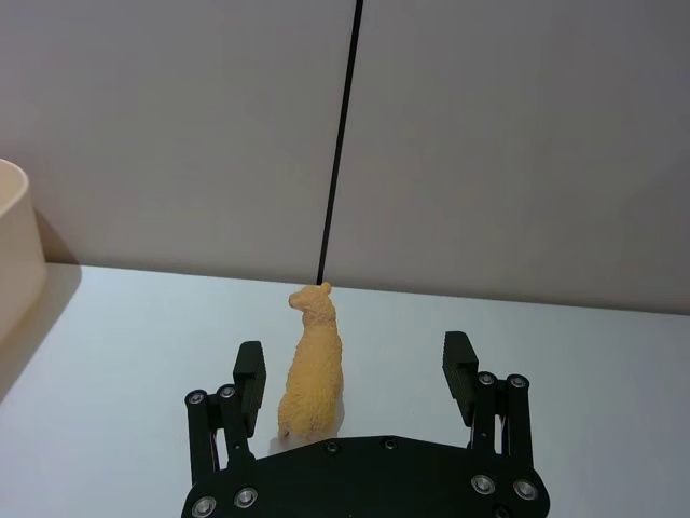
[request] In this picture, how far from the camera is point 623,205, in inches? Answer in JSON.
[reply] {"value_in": 11.9}
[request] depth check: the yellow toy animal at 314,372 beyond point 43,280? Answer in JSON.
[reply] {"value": false}
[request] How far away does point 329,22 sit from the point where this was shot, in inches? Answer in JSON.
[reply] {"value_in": 9.0}
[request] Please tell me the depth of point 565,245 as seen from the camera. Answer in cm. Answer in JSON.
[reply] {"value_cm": 32.6}
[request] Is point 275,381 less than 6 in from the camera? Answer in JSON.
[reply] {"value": false}
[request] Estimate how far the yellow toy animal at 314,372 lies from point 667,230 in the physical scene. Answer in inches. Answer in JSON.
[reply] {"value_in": 11.6}
